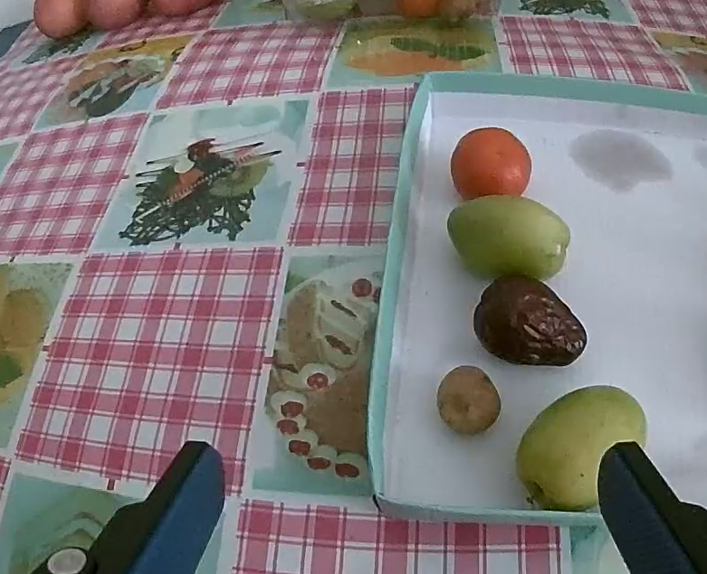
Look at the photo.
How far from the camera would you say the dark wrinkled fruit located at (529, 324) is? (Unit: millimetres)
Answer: That's 201mm.
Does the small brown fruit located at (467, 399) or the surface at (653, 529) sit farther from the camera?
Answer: I'd go with the small brown fruit located at (467, 399).
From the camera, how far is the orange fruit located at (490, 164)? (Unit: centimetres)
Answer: Depth: 24.4cm.
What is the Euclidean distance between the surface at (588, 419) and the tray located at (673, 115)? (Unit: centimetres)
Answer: About 21.1cm apart.
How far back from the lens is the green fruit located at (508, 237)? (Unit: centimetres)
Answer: Estimated at 21.7cm.
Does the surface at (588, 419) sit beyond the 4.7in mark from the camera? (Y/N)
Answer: Y
